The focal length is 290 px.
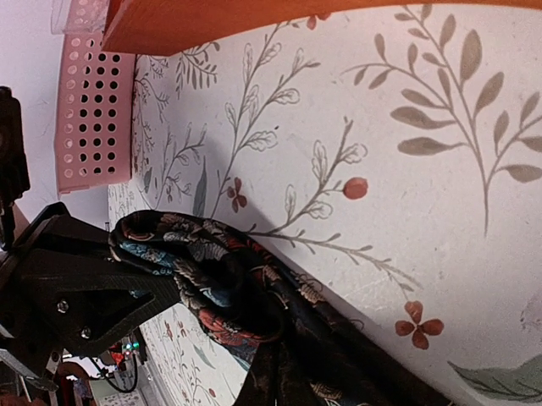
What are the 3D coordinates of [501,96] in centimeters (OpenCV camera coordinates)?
(4.5, -2.0, 4.1)

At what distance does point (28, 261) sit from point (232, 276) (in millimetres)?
99

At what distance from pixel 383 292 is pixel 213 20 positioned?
4.19 inches

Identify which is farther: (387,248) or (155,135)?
(155,135)

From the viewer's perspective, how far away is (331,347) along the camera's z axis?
73 millimetres

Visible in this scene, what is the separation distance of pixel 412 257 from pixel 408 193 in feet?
0.049

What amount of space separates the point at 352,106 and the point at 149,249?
0.277 feet

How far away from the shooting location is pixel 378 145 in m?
0.066

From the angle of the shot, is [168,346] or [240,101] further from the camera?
[168,346]

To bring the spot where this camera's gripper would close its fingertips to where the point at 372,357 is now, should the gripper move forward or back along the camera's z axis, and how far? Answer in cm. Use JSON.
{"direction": "back", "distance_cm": 2.6}

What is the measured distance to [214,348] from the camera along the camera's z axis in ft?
0.509

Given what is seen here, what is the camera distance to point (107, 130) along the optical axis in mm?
258

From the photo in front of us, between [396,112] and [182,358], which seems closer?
[396,112]

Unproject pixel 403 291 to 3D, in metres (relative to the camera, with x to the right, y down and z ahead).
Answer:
(0.032, 0.022, 0.063)

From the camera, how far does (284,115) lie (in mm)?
92

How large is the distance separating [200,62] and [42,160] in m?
0.495

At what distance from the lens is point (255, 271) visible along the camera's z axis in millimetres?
96

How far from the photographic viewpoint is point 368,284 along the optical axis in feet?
0.233

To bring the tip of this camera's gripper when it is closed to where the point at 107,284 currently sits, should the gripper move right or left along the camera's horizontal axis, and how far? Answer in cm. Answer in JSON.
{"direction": "left", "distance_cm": 7.2}

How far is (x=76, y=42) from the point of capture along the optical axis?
0.213m

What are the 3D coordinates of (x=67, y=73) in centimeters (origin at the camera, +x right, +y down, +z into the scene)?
(-20.2, -12.6, 21.5)

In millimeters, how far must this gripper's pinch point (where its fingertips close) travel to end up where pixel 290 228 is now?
44

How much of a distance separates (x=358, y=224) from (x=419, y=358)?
0.128 feet

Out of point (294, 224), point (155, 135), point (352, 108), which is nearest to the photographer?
point (352, 108)

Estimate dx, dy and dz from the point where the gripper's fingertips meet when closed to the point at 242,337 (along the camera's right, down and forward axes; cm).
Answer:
(-1.1, -0.8, -0.7)

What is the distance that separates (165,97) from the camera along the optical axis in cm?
18.5

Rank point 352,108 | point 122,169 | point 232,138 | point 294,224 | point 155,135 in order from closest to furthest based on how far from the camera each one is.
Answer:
1. point 352,108
2. point 294,224
3. point 232,138
4. point 155,135
5. point 122,169
